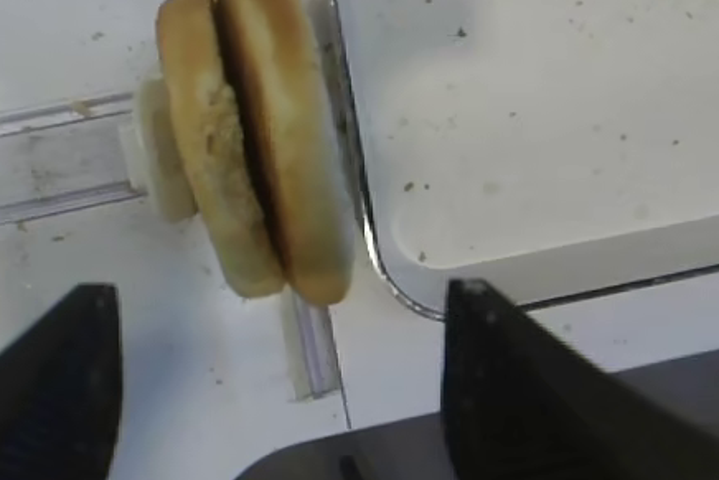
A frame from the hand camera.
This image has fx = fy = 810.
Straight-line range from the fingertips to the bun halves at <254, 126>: 71 mm.
